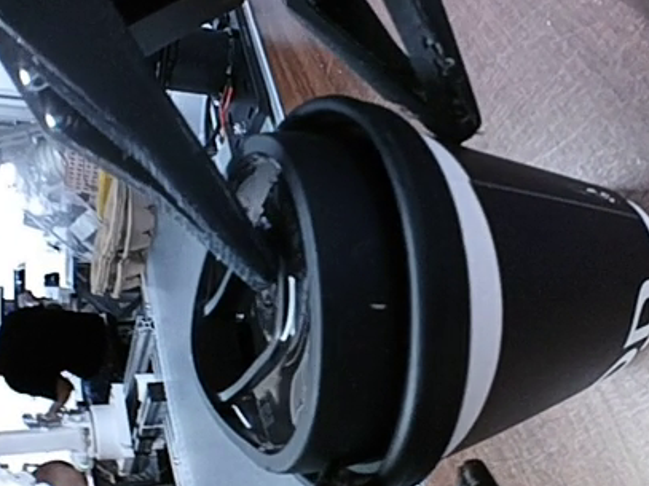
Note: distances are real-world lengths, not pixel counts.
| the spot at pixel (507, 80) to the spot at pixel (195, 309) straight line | 6.0 inches. |
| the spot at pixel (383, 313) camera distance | 3.4 inches. |
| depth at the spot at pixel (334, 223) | 3.5 inches. |
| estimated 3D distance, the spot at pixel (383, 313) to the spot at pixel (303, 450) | 1.1 inches. |
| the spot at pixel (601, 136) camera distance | 6.5 inches. |
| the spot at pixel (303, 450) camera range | 3.6 inches. |
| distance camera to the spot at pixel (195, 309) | 5.3 inches. |
